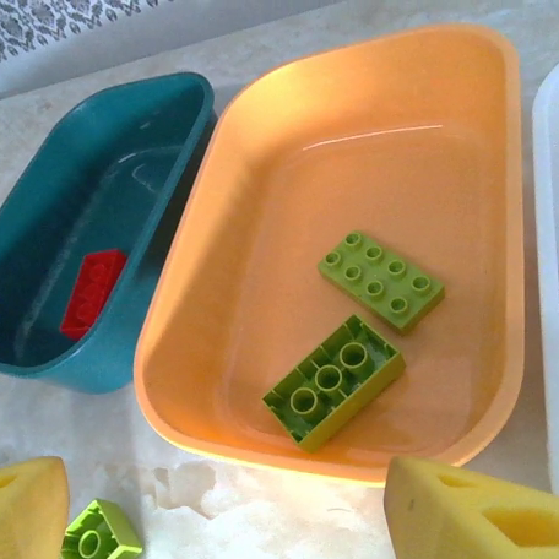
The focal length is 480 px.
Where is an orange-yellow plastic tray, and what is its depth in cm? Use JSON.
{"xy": [200, 307], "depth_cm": 27.3}
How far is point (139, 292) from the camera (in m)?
0.280
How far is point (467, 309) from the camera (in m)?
0.236
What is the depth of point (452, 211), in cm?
26.7
